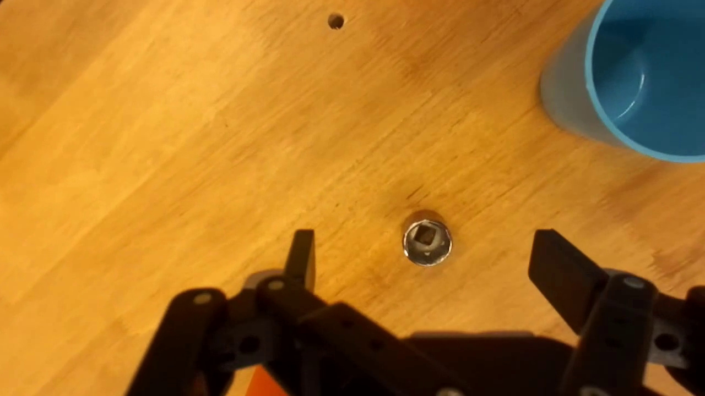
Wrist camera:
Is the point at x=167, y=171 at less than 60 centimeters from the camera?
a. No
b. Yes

b.

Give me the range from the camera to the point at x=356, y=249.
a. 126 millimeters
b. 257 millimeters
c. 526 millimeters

b.

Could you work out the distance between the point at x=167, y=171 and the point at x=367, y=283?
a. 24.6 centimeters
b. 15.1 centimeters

b.

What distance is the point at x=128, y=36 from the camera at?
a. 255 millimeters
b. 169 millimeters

a.

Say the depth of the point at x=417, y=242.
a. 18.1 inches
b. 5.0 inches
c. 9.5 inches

c.

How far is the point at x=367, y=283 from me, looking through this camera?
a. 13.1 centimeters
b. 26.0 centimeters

b.

